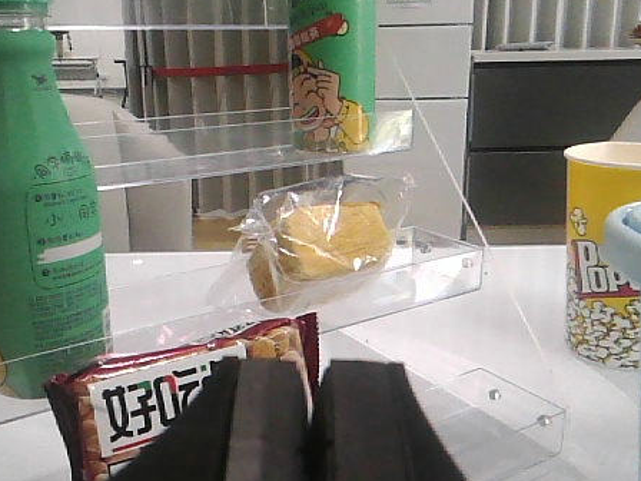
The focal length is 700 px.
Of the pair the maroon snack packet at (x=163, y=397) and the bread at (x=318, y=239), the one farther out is the bread.
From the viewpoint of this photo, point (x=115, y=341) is 36.2 cm away.
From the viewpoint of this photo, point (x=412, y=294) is 47.8 cm away.
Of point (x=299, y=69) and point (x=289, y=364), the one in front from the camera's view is point (x=289, y=364).
